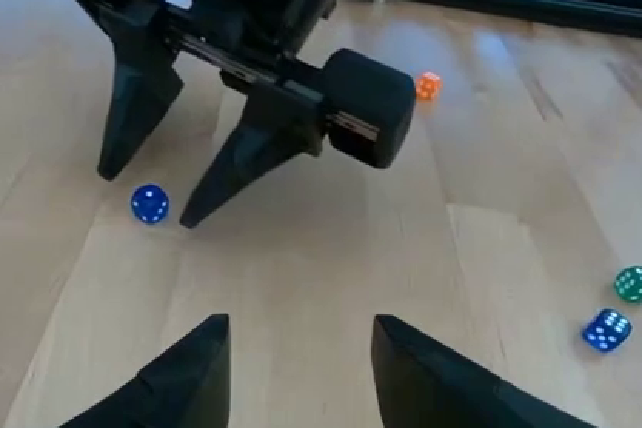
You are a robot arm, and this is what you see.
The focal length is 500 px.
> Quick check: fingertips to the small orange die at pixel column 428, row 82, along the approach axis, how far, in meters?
0.303
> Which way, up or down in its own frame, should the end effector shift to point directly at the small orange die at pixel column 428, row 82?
up
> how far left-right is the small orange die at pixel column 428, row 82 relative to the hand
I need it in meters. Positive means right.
0.124
